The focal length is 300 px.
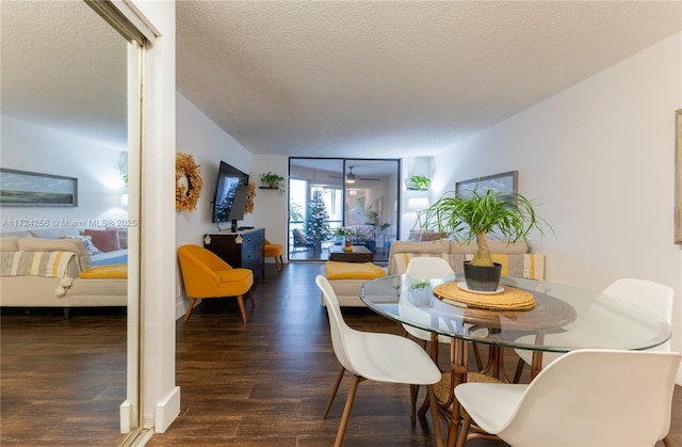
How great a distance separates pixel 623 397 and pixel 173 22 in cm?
252

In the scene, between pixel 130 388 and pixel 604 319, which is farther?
pixel 130 388

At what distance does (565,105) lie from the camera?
311 centimetres

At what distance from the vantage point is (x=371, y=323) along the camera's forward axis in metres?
3.17

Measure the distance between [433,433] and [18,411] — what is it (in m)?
1.98

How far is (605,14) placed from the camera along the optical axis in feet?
6.19

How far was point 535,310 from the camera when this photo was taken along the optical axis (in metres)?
1.41

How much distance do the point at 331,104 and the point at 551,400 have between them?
3289 millimetres

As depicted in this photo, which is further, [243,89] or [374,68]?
[243,89]

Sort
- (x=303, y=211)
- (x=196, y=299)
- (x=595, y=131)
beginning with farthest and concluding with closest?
1. (x=303, y=211)
2. (x=196, y=299)
3. (x=595, y=131)

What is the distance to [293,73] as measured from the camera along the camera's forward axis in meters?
2.69

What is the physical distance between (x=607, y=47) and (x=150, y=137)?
321cm

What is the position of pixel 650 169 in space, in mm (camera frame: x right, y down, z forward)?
(2364, -415, 2307)

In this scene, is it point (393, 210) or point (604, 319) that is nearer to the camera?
point (604, 319)

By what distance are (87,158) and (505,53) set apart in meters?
2.83

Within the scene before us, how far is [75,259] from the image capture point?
4.71 ft

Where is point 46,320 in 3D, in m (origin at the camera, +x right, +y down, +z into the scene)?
(-1.34, 0.44, 1.37)

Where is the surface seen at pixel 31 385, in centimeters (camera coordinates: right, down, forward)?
(-137, 71, 133)

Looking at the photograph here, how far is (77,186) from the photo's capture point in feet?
4.52

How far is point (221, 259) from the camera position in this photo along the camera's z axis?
3.69m

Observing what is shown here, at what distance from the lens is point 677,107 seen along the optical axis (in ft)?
6.98

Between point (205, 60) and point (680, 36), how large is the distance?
11.4 ft

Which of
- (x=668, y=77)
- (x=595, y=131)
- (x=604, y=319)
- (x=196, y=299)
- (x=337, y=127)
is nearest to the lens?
(x=604, y=319)
